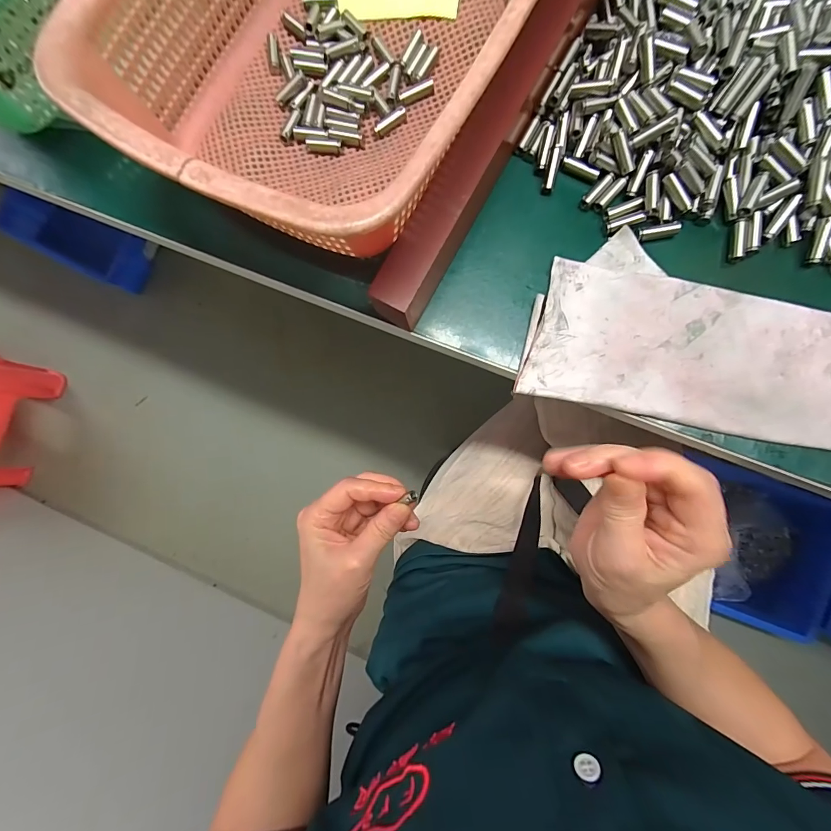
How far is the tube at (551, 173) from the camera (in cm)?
23.8
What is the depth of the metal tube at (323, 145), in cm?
25.3
